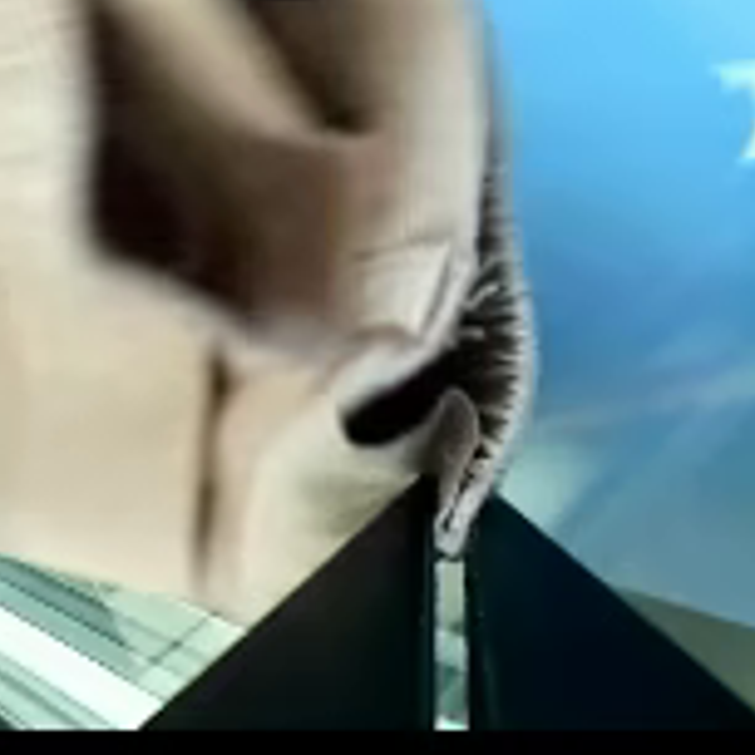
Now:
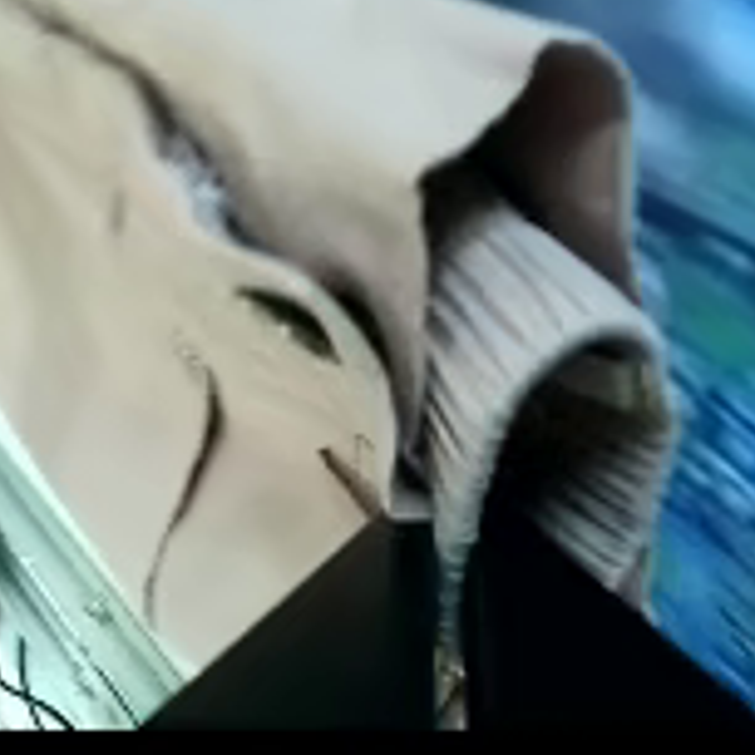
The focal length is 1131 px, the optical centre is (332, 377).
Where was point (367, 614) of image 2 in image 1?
on the gripper
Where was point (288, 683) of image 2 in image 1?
on the gripper
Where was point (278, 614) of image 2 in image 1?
on the gripper
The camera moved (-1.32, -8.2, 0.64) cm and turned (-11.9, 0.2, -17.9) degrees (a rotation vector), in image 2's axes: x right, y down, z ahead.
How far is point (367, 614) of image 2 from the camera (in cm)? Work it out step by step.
In image 1: it moves with the camera, so can't triangulate
Estimated depth ≈ 11.6 cm
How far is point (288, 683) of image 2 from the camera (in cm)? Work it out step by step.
In image 1: it moves with the camera, so can't triangulate
Estimated depth ≈ 10.3 cm
